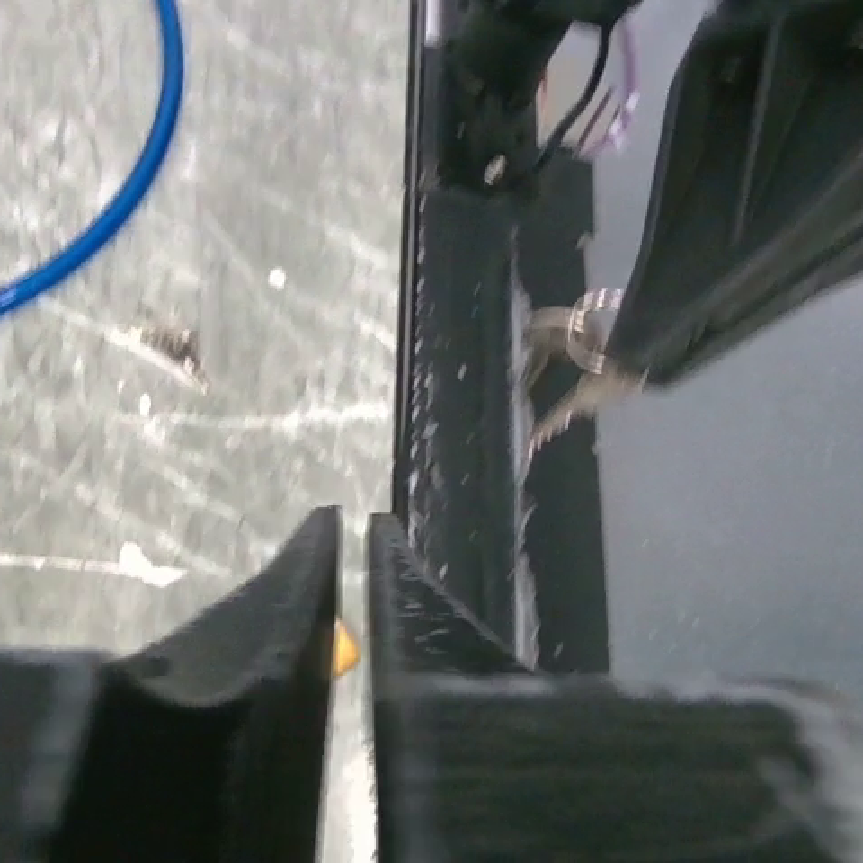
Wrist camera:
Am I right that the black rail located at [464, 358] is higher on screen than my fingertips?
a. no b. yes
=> b
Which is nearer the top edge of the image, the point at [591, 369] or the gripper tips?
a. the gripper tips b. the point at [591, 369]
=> b
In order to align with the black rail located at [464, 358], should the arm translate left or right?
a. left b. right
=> b
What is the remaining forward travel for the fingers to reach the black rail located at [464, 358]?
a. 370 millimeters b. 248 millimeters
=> b
